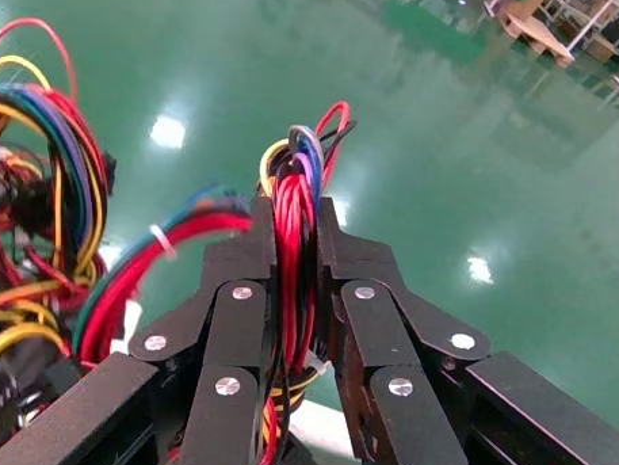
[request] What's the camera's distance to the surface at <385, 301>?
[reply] It's 4.4 in away.
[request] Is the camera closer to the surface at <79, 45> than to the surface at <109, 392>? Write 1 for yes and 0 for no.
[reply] 0
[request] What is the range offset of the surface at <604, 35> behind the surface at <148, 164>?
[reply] The surface at <604, 35> sits 136.8 in further back.
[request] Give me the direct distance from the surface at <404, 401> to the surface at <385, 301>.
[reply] Estimated: 1.1 in.
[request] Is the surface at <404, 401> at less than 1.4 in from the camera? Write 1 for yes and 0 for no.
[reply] 0
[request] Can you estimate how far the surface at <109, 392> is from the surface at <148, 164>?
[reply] About 64.3 in, straight-line.
